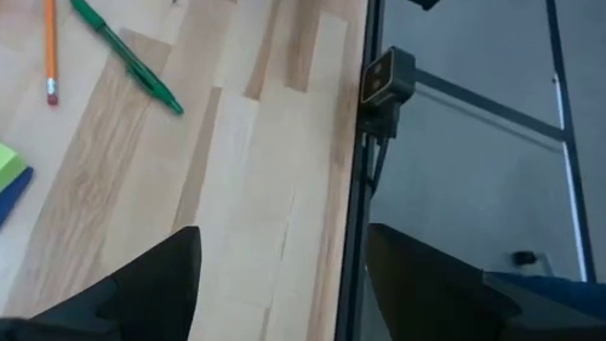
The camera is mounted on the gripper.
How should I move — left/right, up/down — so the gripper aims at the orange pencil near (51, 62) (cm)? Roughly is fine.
17 cm to the left, 3 cm up
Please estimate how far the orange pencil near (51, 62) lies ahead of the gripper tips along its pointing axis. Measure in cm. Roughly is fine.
23 cm
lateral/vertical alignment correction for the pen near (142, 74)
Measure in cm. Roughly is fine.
10 cm to the left, 2 cm up
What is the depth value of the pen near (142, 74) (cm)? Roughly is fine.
33 cm
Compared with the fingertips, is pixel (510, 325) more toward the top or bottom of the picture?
bottom
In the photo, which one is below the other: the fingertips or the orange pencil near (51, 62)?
the fingertips
